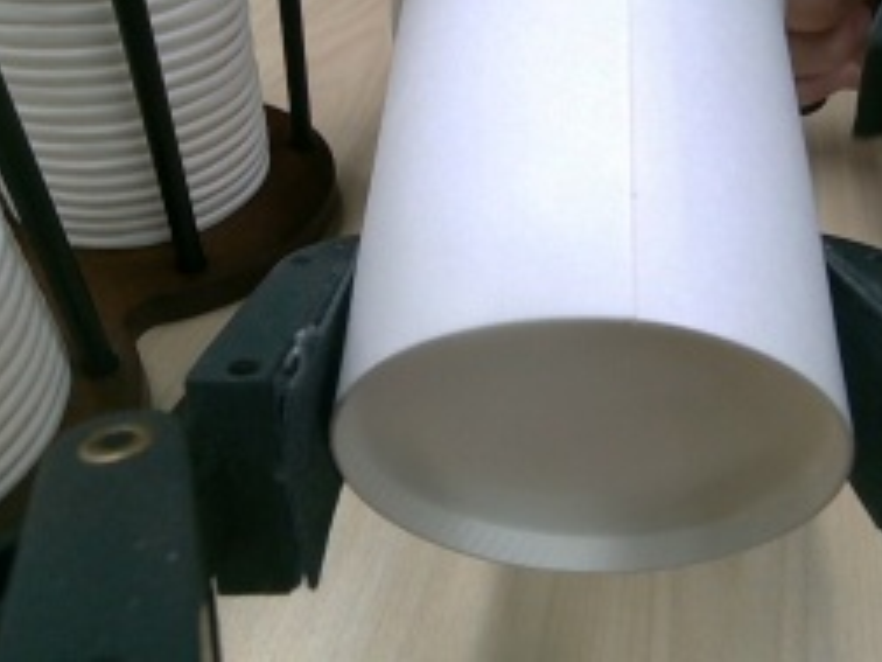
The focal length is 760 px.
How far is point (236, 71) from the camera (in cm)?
20.7
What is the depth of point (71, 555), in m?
0.051
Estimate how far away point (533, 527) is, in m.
0.087
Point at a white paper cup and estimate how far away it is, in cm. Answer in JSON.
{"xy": [589, 425], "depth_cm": 7.3}
